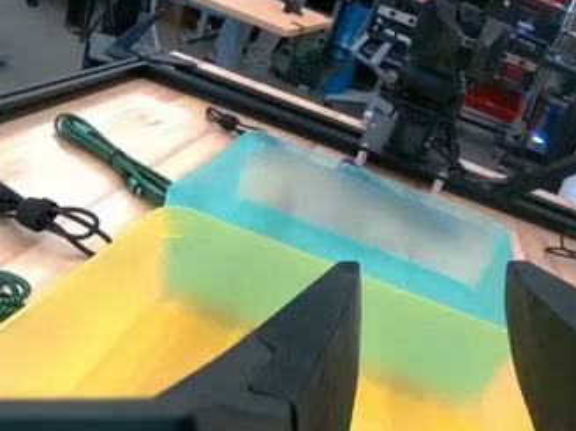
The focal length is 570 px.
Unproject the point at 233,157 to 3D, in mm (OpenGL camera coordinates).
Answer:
(-44, 50, -500)

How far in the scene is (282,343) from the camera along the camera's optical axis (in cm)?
7.3

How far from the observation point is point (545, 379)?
0.083 m

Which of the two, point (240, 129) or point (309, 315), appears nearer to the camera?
point (309, 315)

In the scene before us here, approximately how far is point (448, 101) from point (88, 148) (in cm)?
41.3

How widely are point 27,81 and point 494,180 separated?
2.878m

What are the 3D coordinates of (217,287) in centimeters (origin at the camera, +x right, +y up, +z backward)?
(-4.3, -4.5, -37.7)

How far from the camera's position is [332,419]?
0.079 meters

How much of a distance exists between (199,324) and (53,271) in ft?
0.323

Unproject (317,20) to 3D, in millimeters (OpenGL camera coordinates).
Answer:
(127, 800, -2312)

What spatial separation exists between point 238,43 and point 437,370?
2.093m

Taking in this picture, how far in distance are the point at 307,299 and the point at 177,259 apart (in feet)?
0.975

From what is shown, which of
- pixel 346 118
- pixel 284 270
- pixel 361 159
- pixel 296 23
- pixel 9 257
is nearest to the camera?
pixel 284 270

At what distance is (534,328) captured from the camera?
86 mm

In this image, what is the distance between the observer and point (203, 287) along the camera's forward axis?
1.249ft

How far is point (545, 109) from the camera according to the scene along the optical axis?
12.400 feet

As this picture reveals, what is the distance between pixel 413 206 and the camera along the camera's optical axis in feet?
1.713

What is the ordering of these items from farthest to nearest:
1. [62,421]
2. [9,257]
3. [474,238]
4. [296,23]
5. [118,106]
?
[296,23], [118,106], [474,238], [9,257], [62,421]

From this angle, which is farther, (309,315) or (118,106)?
(118,106)

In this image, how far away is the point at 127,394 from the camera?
32.1cm

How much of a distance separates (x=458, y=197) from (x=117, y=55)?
97.7 centimetres

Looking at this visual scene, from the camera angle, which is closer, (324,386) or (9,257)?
(324,386)

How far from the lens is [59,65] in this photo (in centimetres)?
340.5
